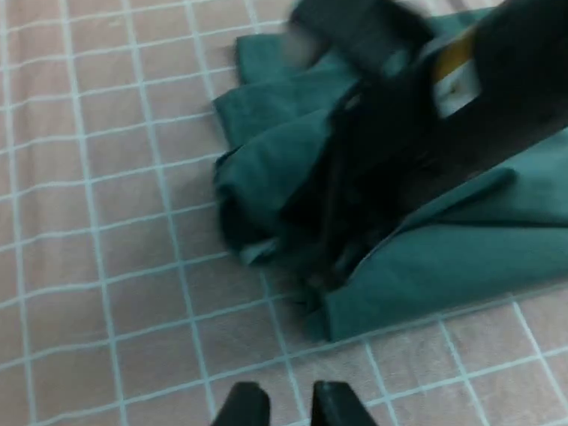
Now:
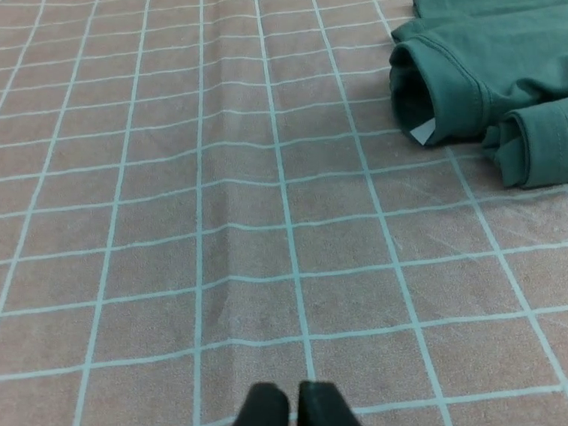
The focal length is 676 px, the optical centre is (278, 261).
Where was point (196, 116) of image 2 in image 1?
[13, 240]
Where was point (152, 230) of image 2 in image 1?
out of view
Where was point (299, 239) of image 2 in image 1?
[131, 422]
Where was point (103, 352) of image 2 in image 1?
out of view
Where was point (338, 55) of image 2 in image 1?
[159, 134]
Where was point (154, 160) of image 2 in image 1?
out of view
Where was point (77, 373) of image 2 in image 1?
out of view
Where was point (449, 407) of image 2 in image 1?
out of view
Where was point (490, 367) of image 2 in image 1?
out of view
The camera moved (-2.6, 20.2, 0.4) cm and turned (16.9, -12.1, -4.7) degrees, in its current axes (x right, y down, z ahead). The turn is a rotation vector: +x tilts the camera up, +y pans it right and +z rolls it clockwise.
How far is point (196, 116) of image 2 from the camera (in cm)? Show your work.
In image 1: (13, 240)
Lens distortion: small
Corrected for the turn = (13, 240) rotated by (-16.9, 12.1, 4.7) degrees = (157, 424)
Disparity in y = 424 − 116 = 308 px
Pixels from centre = 424 − 261 = 163 px
Depth = (focal length × move down − pixels from centre × move ahead) / disparity = (676 × 20.2 − 163 × 0.4) / 308 = (13655.2 − 65.2) / 308 = 13590 / 308 = 44.1 cm
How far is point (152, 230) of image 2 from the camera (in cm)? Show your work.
In image 1: out of view, so can't triangulate
Estimated depth ≈ 35.6 cm
